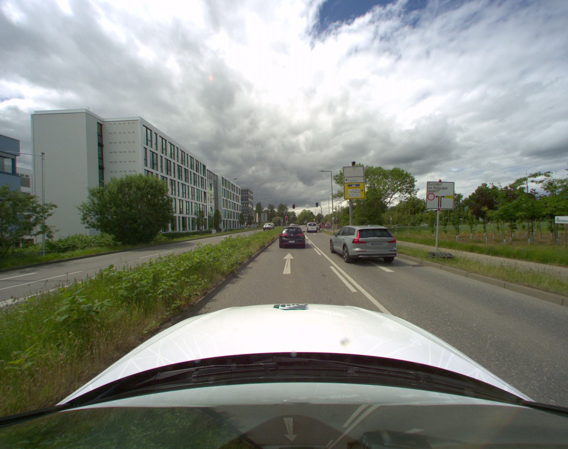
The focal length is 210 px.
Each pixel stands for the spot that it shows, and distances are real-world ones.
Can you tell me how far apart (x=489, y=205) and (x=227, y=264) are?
2316 cm

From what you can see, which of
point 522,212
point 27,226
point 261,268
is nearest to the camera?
point 261,268

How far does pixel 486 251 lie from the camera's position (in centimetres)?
1361

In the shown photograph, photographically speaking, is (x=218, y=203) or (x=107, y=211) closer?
(x=107, y=211)

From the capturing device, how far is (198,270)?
4.95 metres

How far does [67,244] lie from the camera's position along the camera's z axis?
17.0m

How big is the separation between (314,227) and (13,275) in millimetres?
34456

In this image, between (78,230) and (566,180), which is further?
(78,230)

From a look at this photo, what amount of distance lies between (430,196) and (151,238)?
774 inches

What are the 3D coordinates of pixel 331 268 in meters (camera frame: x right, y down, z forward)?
(1.47, 1.53, 7.27)

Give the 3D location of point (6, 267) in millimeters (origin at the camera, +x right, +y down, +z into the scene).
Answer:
(-11419, 1788, 8634)

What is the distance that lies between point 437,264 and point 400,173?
3411cm

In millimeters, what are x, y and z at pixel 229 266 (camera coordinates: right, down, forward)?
(-1691, 1242, 6172)

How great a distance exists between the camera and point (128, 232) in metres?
16.6

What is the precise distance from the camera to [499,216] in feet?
52.1

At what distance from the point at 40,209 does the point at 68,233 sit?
90.9ft

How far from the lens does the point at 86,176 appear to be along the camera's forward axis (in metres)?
30.4

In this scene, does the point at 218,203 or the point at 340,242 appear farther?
the point at 218,203

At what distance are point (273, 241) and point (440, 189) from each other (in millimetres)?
12614

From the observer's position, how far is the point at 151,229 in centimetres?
1772

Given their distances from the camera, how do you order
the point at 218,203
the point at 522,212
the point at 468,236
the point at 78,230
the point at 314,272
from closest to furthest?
the point at 314,272 < the point at 522,212 < the point at 468,236 < the point at 78,230 < the point at 218,203

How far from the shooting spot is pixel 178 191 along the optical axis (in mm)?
43691

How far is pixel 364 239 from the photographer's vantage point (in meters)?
7.39
